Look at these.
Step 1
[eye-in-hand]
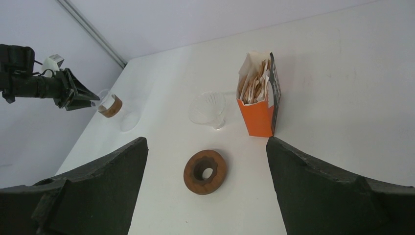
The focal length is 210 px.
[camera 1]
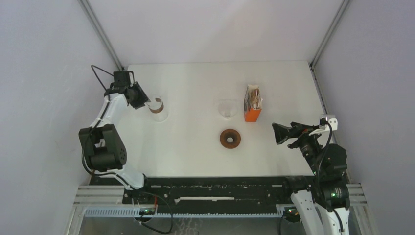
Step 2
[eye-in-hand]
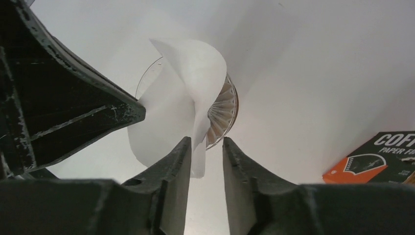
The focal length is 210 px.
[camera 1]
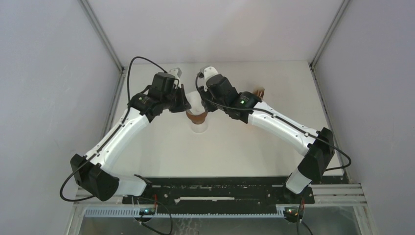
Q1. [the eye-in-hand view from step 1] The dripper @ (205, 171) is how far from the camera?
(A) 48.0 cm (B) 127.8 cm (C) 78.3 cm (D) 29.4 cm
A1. (A) 48.0 cm

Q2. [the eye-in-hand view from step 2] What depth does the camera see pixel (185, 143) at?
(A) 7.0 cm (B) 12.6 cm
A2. (B) 12.6 cm

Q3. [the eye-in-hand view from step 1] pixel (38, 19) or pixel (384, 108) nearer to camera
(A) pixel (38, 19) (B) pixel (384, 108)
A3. (B) pixel (384, 108)

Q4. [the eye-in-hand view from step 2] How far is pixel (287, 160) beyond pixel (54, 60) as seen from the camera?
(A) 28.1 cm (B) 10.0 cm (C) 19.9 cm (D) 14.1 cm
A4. (A) 28.1 cm

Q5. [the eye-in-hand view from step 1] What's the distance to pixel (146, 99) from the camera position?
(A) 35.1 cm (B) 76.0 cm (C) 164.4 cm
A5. (B) 76.0 cm

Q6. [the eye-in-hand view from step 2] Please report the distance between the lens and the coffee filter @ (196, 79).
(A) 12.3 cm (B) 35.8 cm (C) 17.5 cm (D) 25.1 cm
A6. (C) 17.5 cm

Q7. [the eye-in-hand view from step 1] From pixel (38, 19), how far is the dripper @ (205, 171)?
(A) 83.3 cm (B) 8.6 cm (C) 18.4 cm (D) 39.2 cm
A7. (A) 83.3 cm

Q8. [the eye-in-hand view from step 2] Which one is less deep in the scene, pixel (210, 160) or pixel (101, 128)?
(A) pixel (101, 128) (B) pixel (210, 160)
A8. (A) pixel (101, 128)

